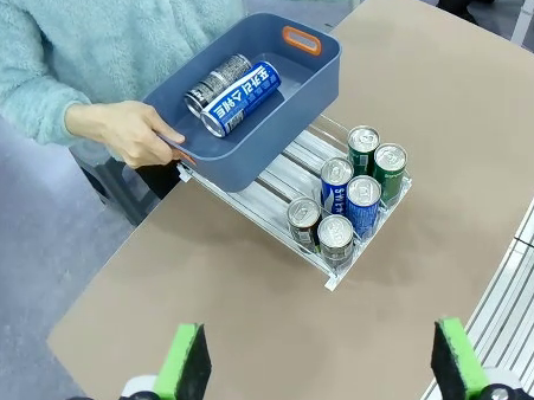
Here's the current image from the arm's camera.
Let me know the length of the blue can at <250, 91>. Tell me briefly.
Looks like 139mm.

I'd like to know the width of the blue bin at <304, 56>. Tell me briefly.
Somewhere near 284mm.

